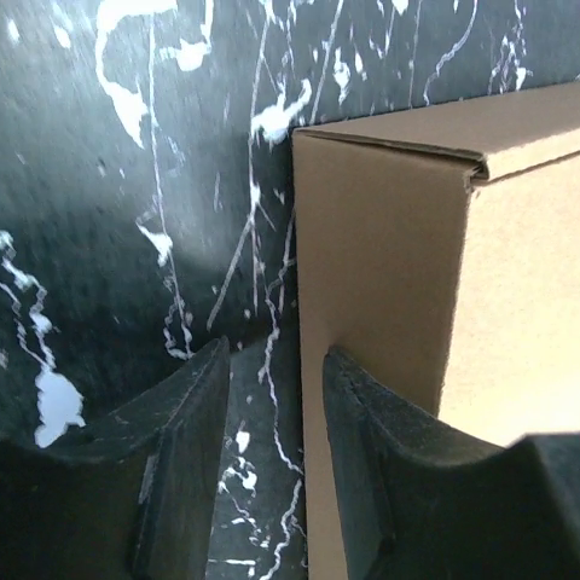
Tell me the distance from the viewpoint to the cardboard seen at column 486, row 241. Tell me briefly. 3.9 in, roughly.
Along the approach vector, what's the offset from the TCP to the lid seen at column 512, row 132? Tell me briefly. Roughly 0.6 in ahead of the tips.
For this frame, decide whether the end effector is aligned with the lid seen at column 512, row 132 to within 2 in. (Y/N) N.
